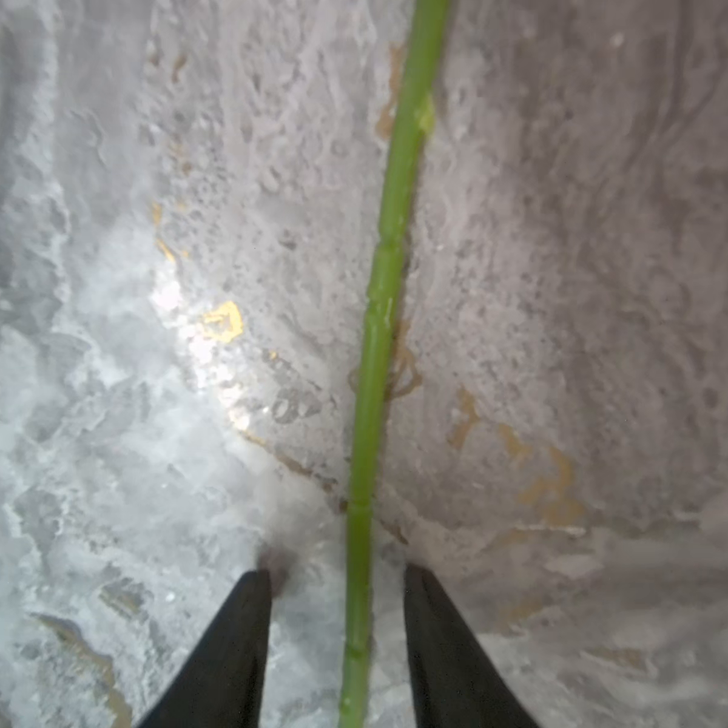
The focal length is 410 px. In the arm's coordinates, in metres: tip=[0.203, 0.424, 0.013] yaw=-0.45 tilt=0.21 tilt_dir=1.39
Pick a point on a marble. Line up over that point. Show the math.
Marble: pixel (82, 185)
Going straight down, the gripper lands at: (343, 586)
Error right in the picture ≈ -0.049 m
Error up in the picture ≈ 0.082 m
Picture right, in the arm's axes = (cos(yaw), sin(yaw)) = (cos(-0.45), sin(-0.45)) = (0.900, -0.435)
Picture up, in the arm's axes = (-sin(yaw), cos(yaw)) = (0.435, 0.900)
Move = error right × picture right + error up × picture up = -0.049 × (0.900, -0.435) + 0.082 × (0.435, 0.900) = (-0.008, 0.095) m
Target = tip + move = (0.203, 0.424) + (-0.008, 0.095) = (0.195, 0.519) m
Distance to move = √((-0.008)² + 0.095²) = 0.095 m
Lined up before moving (within 0.02 m)? 0.095 ≥ 0.02, so no
